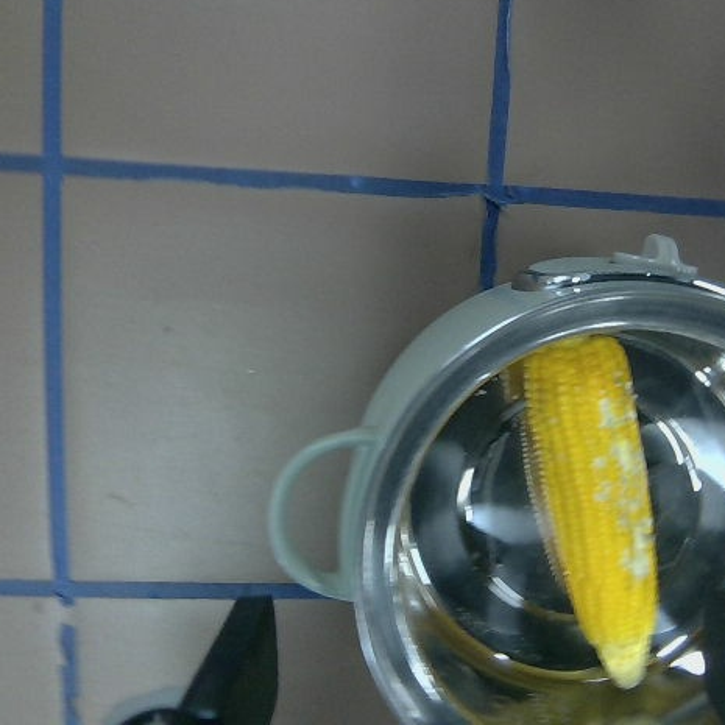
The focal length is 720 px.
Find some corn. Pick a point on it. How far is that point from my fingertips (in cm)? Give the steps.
Where the fingertips would meet: at (484, 612), depth ≈ 16.0 cm
Corn: at (585, 459), depth ≈ 35.4 cm
Ahead = object depth − fingertip depth = 35.4 − 16.0 = 19.4 cm
Right of the fingertips ≈ 6.4 cm
Down from the fingertips ≈ -0.5 cm
Total distance = √(ahead² + right² + down²) = √(19.4² + 6.4² + (-0.5)²) = 20.4 cm
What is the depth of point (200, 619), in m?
0.451
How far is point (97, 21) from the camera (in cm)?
40.8
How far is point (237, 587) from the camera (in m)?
0.450
